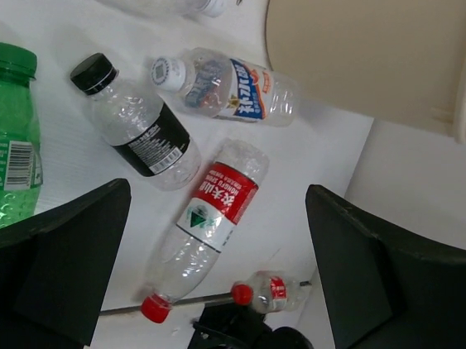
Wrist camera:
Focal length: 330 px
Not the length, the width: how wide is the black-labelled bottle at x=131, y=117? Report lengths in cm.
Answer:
5.6 centimetres
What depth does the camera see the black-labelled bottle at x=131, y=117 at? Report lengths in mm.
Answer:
Looks like 254 millimetres.
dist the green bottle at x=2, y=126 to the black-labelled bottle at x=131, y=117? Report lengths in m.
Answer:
About 0.086 metres.
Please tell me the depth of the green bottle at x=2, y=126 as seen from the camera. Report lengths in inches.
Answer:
Its depth is about 7.6 inches.
